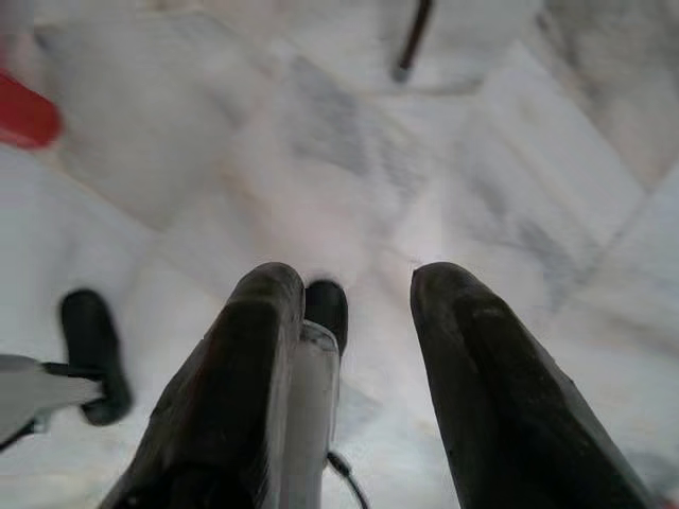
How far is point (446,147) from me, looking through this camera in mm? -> 645
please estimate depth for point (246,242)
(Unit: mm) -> 635
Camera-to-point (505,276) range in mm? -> 654
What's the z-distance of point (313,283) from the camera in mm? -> 636
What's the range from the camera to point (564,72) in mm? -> 652
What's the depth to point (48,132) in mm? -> 602
